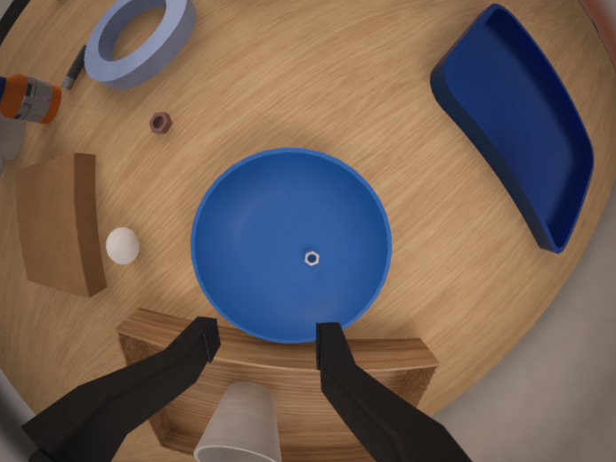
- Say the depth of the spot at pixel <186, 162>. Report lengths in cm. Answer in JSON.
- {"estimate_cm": 17}
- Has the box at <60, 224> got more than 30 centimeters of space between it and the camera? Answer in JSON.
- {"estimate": false}
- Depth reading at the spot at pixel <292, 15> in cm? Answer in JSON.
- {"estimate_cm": 15}
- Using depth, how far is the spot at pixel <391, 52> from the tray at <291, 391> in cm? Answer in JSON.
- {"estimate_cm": 32}
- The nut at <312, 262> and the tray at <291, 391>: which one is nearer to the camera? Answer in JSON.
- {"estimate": "nut"}
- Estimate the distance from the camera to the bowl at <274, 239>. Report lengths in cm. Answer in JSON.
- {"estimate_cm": 18}
